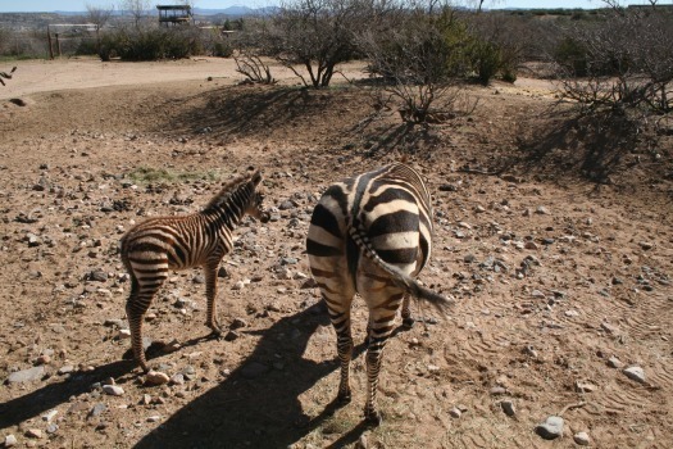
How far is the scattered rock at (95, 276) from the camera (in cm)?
605.1
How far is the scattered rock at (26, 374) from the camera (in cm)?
450.4
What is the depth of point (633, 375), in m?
4.637
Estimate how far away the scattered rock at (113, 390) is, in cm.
433.0
